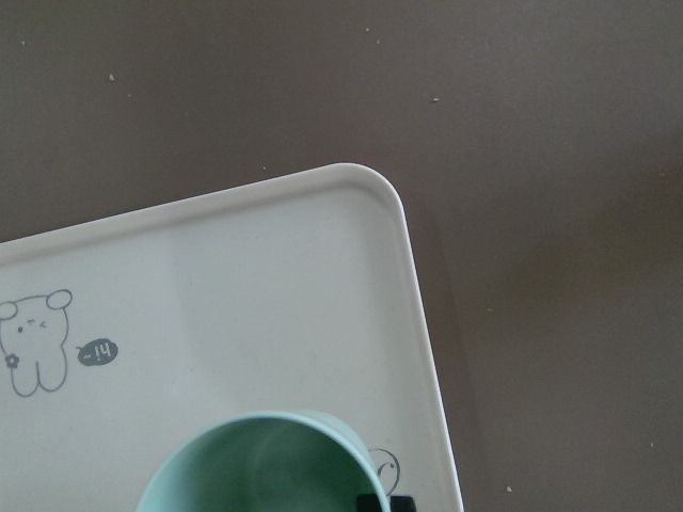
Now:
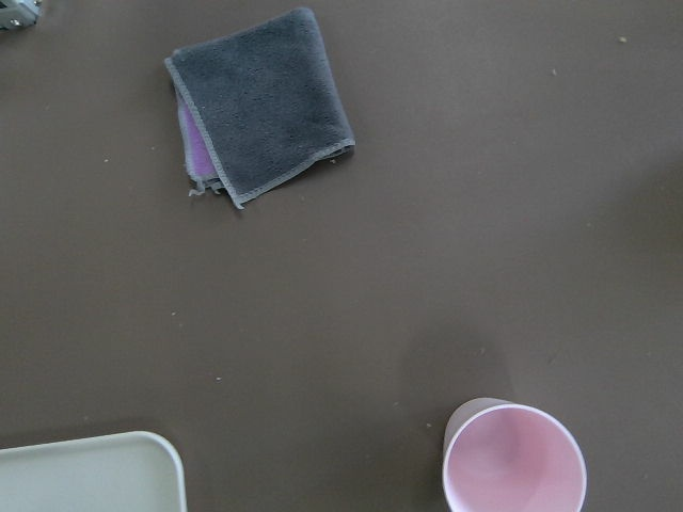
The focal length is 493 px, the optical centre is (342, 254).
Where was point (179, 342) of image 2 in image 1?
[378, 63]
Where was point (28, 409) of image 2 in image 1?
[188, 166]
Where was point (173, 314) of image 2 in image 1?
[367, 30]
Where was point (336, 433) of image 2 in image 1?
[609, 152]
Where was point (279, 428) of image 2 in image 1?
[524, 153]
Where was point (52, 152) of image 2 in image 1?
out of view
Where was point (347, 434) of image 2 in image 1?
[625, 151]
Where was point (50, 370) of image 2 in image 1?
[214, 118]
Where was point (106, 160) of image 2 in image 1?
out of view
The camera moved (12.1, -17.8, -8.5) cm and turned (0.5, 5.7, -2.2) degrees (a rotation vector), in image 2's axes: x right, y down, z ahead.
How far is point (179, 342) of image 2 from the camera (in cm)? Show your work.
Same point in image 1: (378, 63)
Lens distortion: small
Without the rotation = (378, 63) rotated by (-0.5, -5.7, 2.2) degrees = (336, 69)
Parallax in y = 69 − 342 = -273 px
Pixels from centre = 69 − 254 = -185 px
Depth = (focal length × move down − pixels from centre × move ahead) / parallax = (493 × (-17.8) − (-185) × (-8.5)) / (-273) = (-8775.4 − 1572.5) / (-273) = -10347.9 / (-273) = 37.9 cm
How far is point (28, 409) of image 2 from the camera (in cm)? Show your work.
Same point in image 1: (188, 166)
Lens distortion: small
Without the rotation = (188, 166) rotated by (-0.5, -5.7, 2.2) degrees = (136, 160)
Parallax in y = 160 − 409 = -249 px
Pixels from centre = 160 − 254 = -94 px
Depth = (focal length × move down − pixels from centre × move ahead) / parallax = (493 × (-17.8) − (-94) × (-8.5)) / (-249) = (-8775.4 − 799) / (-249) = -9574.4 / (-249) = 38.5 cm
